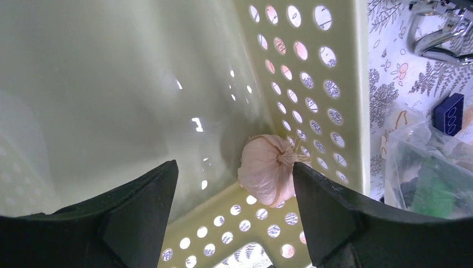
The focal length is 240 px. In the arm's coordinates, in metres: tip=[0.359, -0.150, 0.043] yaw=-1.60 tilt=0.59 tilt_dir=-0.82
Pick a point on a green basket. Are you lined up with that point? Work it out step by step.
Green basket: at (312, 84)
Where the gripper would land: (217, 145)
Gap right in the picture ≈ 0.026 m
Gap up in the picture ≈ 0.057 m
Picture right, in the arm's axes = (cos(yaw), sin(yaw)) = (cos(-1.60), sin(-1.60)) = (-0.029, -1.000)
Picture up, in the arm's axes = (-sin(yaw), cos(yaw)) = (1.000, -0.029)
Move = gap right × picture right + gap up × picture up = 0.026 × (-0.029, -1.000) + 0.057 × (1.000, -0.029) = (0.056, -0.028) m
New position = tip + move = (0.359, -0.150) + (0.056, -0.028) = (0.415, -0.178) m
Distance to move = √(0.056² + (-0.028)²) = 0.063 m
Lined up (within 0.02 m)? 0.063 ≥ 0.02, so no
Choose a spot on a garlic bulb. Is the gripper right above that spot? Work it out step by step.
Garlic bulb: at (266, 176)
Where the gripper would land: (217, 145)
Gap right in the picture ≈ 0.017 m
Gap up in the picture ≈ -0.005 m
Picture right, in the arm's axes = (cos(yaw), sin(yaw)) = (cos(-1.60), sin(-1.60)) = (-0.029, -1.000)
Picture up, in the arm's axes = (-sin(yaw), cos(yaw)) = (1.000, -0.029)
Move = gap right × picture right + gap up × picture up = 0.017 × (-0.029, -1.000) + (-0.005) × (1.000, -0.029) = (-0.005, -0.017) m
New position = tip + move = (0.359, -0.150) + (-0.005, -0.017) = (0.354, -0.167) m
Distance to move = √((-0.005)² + (-0.017)²) = 0.018 m
Lined up (within 0.02 m)? 0.018 < 0.02, so yes
